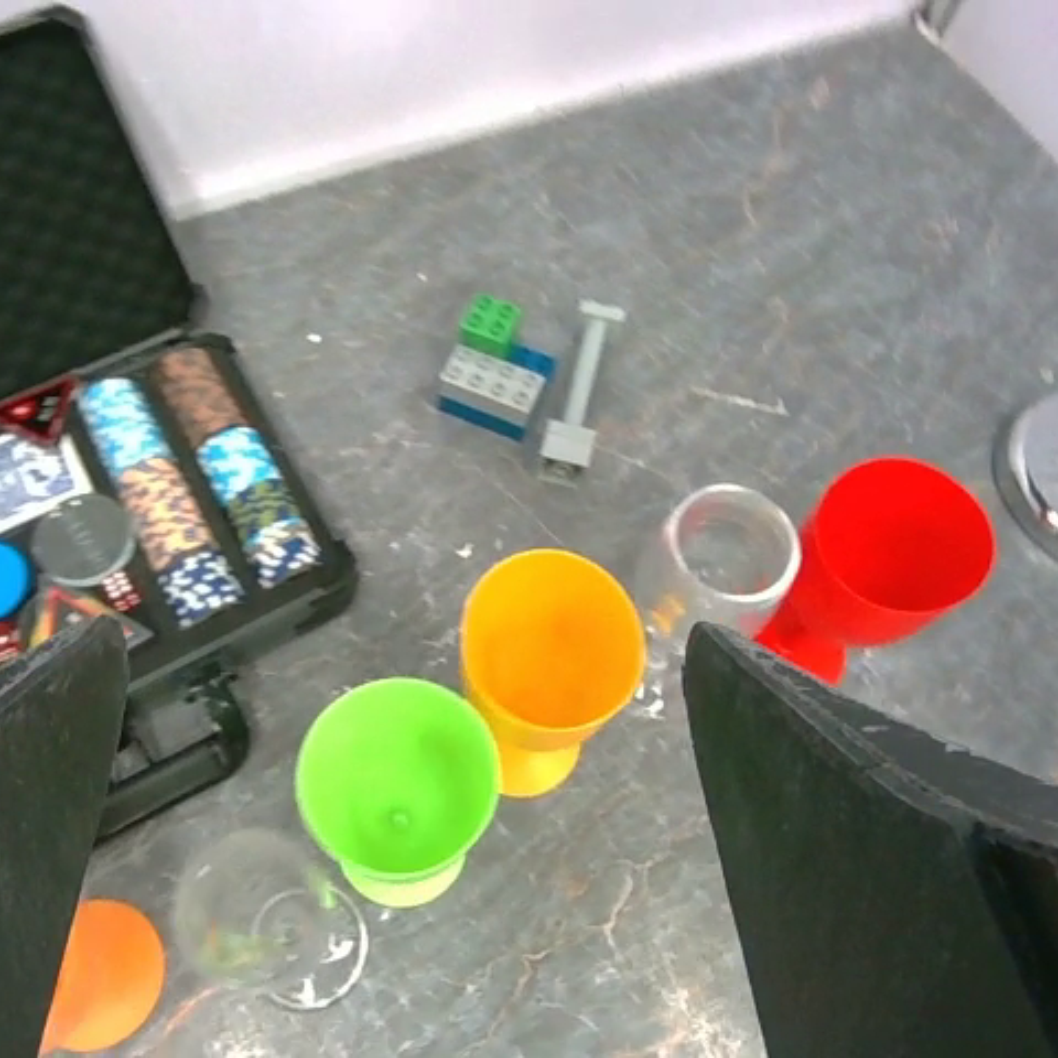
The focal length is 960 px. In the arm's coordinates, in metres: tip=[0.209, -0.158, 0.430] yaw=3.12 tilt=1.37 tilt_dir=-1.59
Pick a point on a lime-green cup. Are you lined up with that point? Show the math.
Lime-green cup: at (395, 770)
Where the gripper would land if it went straight down: (412, 882)
Gap right in the image ≈ -0.007 m
Gap up in the image ≈ 0.059 m
Image right, in the arm's axes = (cos(yaw), sin(yaw)) = (cos(3.12), sin(3.12)) = (-1.000, 0.022)
Image up, in the arm's axes = (-sin(yaw), cos(yaw)) = (-0.022, -1.000)
Move = gap right × image right + gap up × image up = -0.007 × (-1.000, 0.022) + 0.059 × (-0.022, -1.000) = (0.006, -0.059) m
Goal = tip + move = (0.209, -0.158) + (0.006, -0.059) = (0.215, -0.217) m
Length of the move = √(0.006² + (-0.059)²) = 0.059 m
Lined up (within 0.02 m)? 0.059 ≥ 0.02, so no
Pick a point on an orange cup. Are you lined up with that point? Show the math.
Orange cup: at (552, 633)
Where the gripper would land if it went straight down: (412, 882)
Gap right in the image ≈ 0.069 m
Gap up in the image ≈ 0.123 m
Image right, in the arm's axes = (cos(yaw), sin(yaw)) = (cos(3.12), sin(3.12)) = (-1.000, 0.022)
Image up, in the arm's axes = (-sin(yaw), cos(yaw)) = (-0.022, -1.000)
Move = gap right × image right + gap up × image up = 0.069 × (-1.000, 0.022) + 0.123 × (-0.022, -1.000) = (-0.072, -0.121) m
Goal = tip + move = (0.209, -0.158) + (-0.072, -0.121) = (0.137, -0.279) m
Length of the move = √((-0.072)² + (-0.121)²) = 0.141 m
Lined up (within 0.02 m)? 0.141 ≥ 0.02, so no
